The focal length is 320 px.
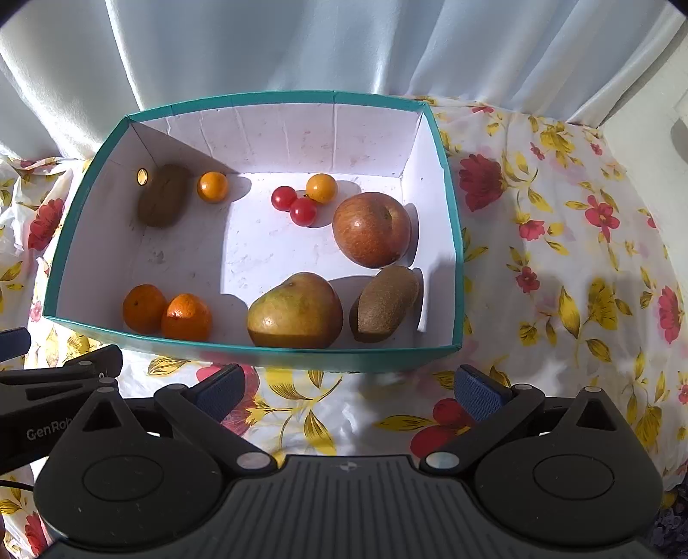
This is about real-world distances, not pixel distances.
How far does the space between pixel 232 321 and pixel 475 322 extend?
0.716 ft

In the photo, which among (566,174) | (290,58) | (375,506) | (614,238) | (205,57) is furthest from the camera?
(566,174)

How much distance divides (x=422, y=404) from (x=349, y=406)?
0.06 metres

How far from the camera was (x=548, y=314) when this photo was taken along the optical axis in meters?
0.29

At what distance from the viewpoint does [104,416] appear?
0.207 ft

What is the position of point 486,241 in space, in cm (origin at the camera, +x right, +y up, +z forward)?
(14.3, 5.0, 30.8)

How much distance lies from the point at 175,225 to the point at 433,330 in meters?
0.27

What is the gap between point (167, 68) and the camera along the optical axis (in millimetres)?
248

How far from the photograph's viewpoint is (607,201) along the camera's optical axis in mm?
350

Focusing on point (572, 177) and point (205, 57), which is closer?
point (205, 57)

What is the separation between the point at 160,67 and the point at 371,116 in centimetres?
24.4

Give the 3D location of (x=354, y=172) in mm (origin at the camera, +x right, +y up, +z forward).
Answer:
(8, 125, 326)

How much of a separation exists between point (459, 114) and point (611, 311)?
12.78 inches

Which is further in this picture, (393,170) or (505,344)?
(393,170)

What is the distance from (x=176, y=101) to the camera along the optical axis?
299 mm

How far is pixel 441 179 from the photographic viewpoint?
0.708 feet

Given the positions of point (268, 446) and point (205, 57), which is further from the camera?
point (205, 57)

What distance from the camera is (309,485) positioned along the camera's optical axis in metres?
0.05

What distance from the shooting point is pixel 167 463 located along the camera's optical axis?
4.9 cm

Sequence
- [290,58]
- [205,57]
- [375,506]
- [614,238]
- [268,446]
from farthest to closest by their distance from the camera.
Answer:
[614,238], [290,58], [205,57], [268,446], [375,506]

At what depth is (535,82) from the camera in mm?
331

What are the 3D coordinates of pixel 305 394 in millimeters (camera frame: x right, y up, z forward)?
(-35, -85, 251)

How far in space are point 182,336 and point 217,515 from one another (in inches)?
8.71
